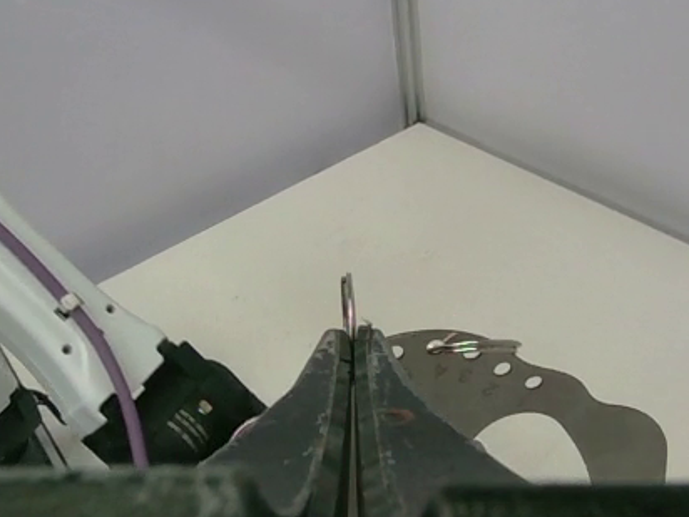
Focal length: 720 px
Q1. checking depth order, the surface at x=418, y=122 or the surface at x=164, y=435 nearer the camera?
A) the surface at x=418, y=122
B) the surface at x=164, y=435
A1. B

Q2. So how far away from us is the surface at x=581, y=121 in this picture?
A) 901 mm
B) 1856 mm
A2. A

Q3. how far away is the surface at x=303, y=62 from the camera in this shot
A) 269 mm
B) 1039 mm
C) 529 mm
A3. B

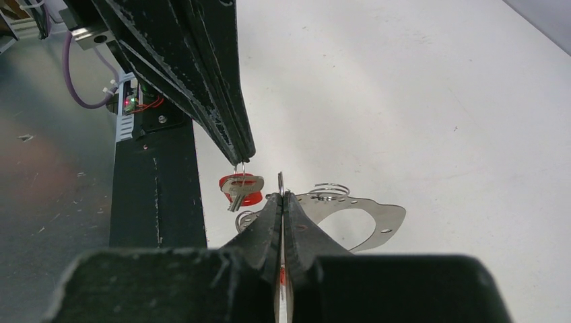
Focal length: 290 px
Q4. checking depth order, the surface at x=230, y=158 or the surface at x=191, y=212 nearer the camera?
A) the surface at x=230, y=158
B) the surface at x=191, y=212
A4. A

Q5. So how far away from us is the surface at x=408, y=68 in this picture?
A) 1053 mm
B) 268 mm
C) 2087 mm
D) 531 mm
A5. D

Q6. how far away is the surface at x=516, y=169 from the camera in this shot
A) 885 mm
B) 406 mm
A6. B

